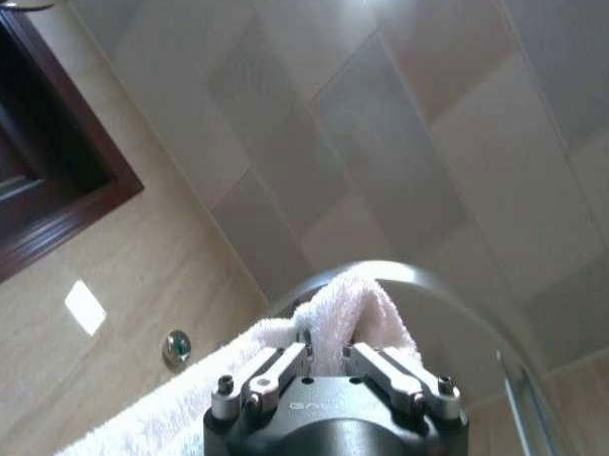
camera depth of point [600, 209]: 39.6 inches.
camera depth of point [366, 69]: 42.6 inches.
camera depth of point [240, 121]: 49.9 inches.
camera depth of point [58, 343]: 33.5 inches.
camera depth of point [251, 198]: 53.3 inches.
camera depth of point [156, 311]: 42.7 inches.
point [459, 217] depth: 44.7 inches.
